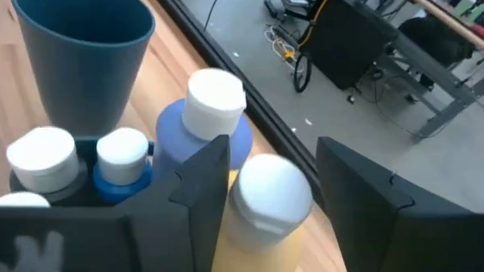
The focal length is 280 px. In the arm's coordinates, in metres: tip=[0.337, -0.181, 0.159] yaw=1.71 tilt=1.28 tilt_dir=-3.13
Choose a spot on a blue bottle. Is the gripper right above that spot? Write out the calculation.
Blue bottle: at (207, 117)
Spot straight below the gripper: (278, 166)
Gap right in the image ~ -0.030 m
Gap up in the image ~ 0.021 m
Image right, in the arm's axes = (cos(yaw), sin(yaw)) = (cos(1.71), sin(1.71)) = (-0.139, 0.990)
Image up, in the arm's axes = (-sin(yaw), cos(yaw)) = (-0.990, -0.139)
Move = gap right * image right + gap up * image up = -0.030 * (-0.139, 0.990) + 0.021 * (-0.990, -0.139) = (-0.017, -0.033) m
New position = tip + move = (0.337, -0.181) + (-0.017, -0.033) = (0.320, -0.214) m
Length of the move = sqrt((-0.017)**2 + (-0.033)**2) = 0.037 m
Lined up (within 0.02 m)? 0.037 >= 0.02, so no
